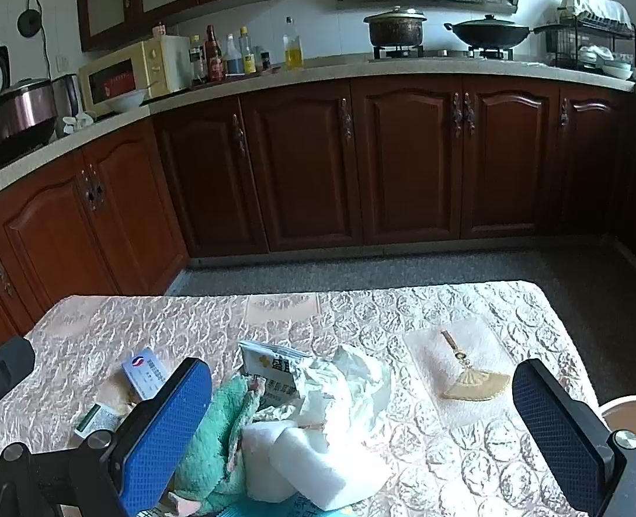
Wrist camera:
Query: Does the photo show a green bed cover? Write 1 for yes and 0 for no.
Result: 0
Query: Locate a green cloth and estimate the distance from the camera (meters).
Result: 214,436, 0.248 m
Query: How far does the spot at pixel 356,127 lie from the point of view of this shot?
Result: The camera is separated from the spot at pixel 356,127 by 1.237 m.
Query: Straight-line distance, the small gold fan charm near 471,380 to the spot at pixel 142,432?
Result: The spot at pixel 142,432 lies at a distance from the small gold fan charm near 471,380 of about 0.325 m.
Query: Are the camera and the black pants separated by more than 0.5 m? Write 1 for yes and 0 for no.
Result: I can't see the black pants here.
